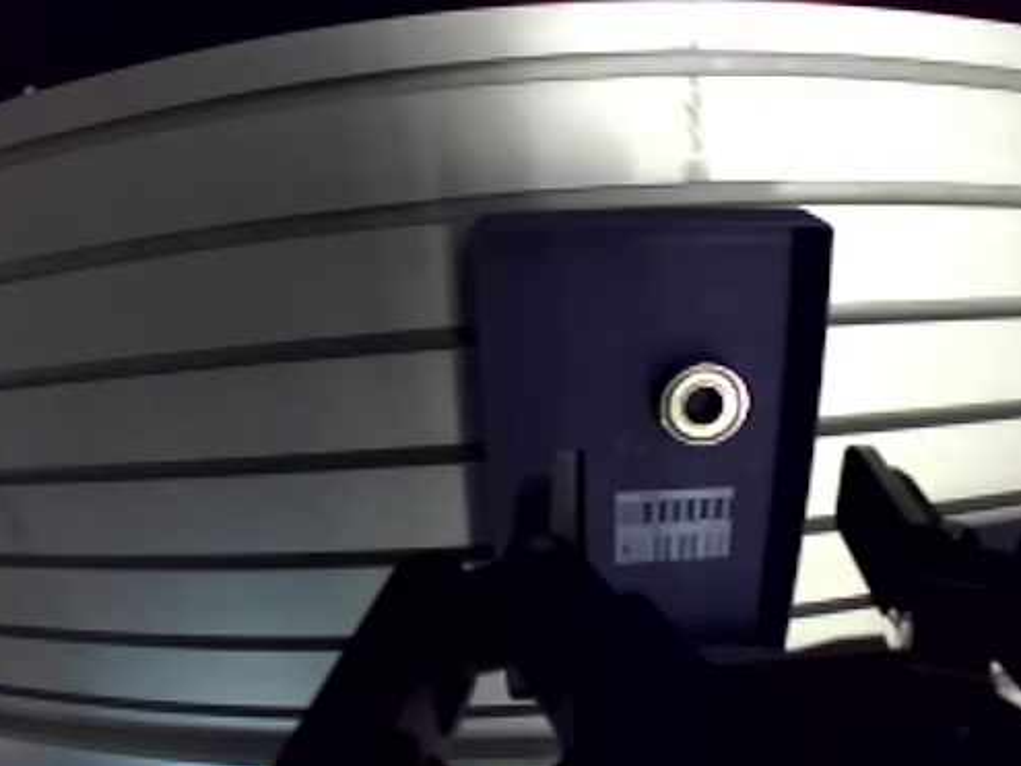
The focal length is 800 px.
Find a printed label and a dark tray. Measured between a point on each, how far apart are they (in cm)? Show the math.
Printed label: pixel (677, 525), depth ≈ 33.3 cm
Dark tray: pixel (551, 331), depth ≈ 29.8 cm
Difference across the image ≈ 9.5 cm
Depth difference = 33.3 − 29.8 = 3.5 cm
Total distance = √(difference across the image² + depth difference²) = √(9.5² + 3.5²) = 10.1 cm
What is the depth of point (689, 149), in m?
0.28
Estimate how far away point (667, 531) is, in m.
0.33
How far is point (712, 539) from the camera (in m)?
0.34
